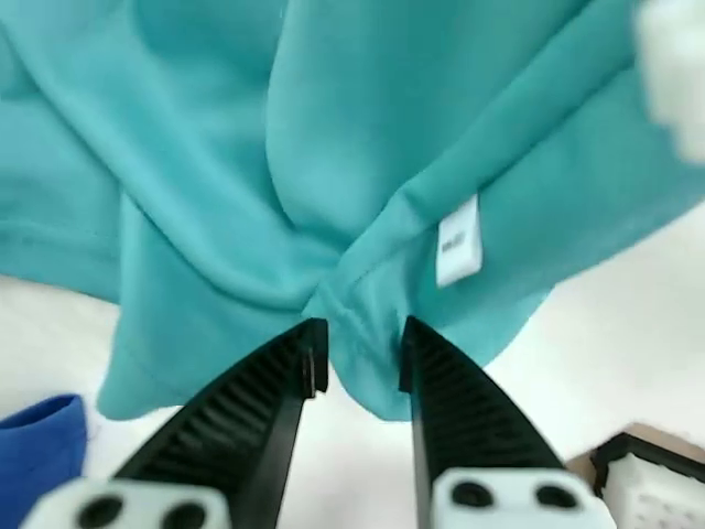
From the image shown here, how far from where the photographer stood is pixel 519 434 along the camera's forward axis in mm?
88

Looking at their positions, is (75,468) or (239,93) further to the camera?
(75,468)

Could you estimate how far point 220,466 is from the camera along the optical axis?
83mm

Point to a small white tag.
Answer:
[461,239]

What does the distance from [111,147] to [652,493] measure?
0.223m

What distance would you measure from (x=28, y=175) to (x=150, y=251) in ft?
0.139

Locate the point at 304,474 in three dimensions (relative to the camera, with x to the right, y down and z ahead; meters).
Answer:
(-0.019, 0.085, 0.203)

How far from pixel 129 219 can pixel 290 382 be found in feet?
0.270

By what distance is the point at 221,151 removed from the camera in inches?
5.99

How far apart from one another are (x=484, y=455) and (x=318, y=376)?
0.051 meters

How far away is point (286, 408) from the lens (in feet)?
0.339

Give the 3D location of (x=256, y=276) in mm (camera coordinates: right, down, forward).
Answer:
(-30, 3, 155)

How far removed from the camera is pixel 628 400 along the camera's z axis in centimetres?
18.8

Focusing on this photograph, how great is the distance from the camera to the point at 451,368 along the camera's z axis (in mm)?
109

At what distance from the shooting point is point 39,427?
0.556ft

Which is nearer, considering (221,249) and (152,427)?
(221,249)

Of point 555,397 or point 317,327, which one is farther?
point 555,397

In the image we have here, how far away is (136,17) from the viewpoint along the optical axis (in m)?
0.137
